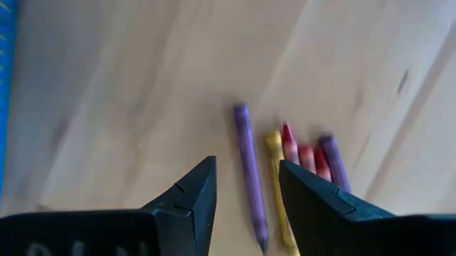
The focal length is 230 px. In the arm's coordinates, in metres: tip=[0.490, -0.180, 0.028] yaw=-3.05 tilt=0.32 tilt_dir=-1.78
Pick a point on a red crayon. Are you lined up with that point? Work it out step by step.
Red crayon: at (318, 155)
Where the gripper would land: (245, 157)
Error right in the picture ≈ 0.043 m
Error up in the picture ≈ 0.001 m
Picture right, in the arm's axes = (cos(yaw), sin(yaw)) = (cos(-3.05), sin(-3.05)) = (-0.996, -0.091)
Picture up, in the arm's axes = (-sin(yaw), cos(yaw)) = (0.091, -0.996)
Move = error right × picture right + error up × picture up = 0.043 × (-0.996, -0.091) + 0.001 × (0.091, -0.996) = (-0.043, -0.005) m
New position = tip + move = (0.490, -0.180) + (-0.043, -0.005) = (0.447, -0.185) m
Length of the move = √((-0.043)² + (-0.005)²) = 0.043 m
Lined up (within 0.02 m)? 0.043 ≥ 0.02, so no
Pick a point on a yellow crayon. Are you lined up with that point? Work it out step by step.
Yellow crayon: at (273, 139)
Where the gripper would land: (245, 157)
Error right in the picture ≈ 0.015 m
Error up in the picture ≈ 0.011 m
Picture right, in the arm's axes = (cos(yaw), sin(yaw)) = (cos(-3.05), sin(-3.05)) = (-0.996, -0.091)
Picture up, in the arm's axes = (-sin(yaw), cos(yaw)) = (0.091, -0.996)
Move = error right × picture right + error up × picture up = 0.015 × (-0.996, -0.091) + 0.011 × (0.091, -0.996) = (-0.014, -0.012) m
New position = tip + move = (0.490, -0.180) + (-0.014, -0.012) = (0.476, -0.192) m
Length of the move = √((-0.014)² + (-0.012)²) = 0.018 m
Lined up (within 0.02 m)? 0.018 < 0.02, so yes
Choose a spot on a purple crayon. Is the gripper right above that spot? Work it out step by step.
Purple crayon: at (241, 109)
Where the gripper would land: (245, 157)
Error right in the picture ≈ -0.004 m
Error up in the picture ≈ 0.027 m
Picture right, in the arm's axes = (cos(yaw), sin(yaw)) = (cos(-3.05), sin(-3.05)) = (-0.996, -0.091)
Picture up, in the arm's axes = (-sin(yaw), cos(yaw)) = (0.091, -0.996)
Move = error right × picture right + error up × picture up = -0.004 × (-0.996, -0.091) + 0.027 × (0.091, -0.996) = (0.006, -0.027) m
New position = tip + move = (0.490, -0.180) + (0.006, -0.027) = (0.496, -0.207) m
Length of the move = √(0.006² + (-0.027)²) = 0.028 m
Lined up (within 0.02 m)? 0.028 ≥ 0.02, so no
